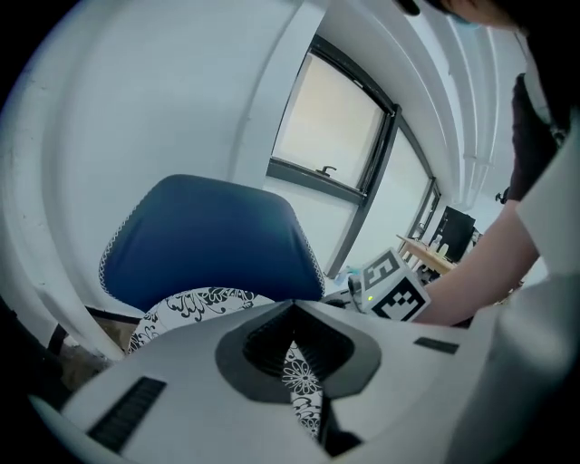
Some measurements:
the spot at pixel <314, 134> distance from viewpoint = 72 centimeters.
farther one between the spot at pixel <389, 290> and the spot at pixel <343, 237> = The spot at pixel <343, 237>.
the spot at pixel <283, 215>/the spot at pixel <347, 315> farther from lens = The spot at pixel <283, 215>.
farthest of the spot at pixel <189, 243> and the spot at pixel <375, 253> = The spot at pixel <375, 253>.
estimated 3D distance, the spot at pixel <389, 290> to the spot at pixel <283, 215> = 22 centimeters.
the spot at pixel <347, 315> to the spot at pixel <375, 253> straight line = 193 centimeters.
Euclidean the spot at pixel <189, 243>–the spot at pixel <343, 237> = 120 centimeters.
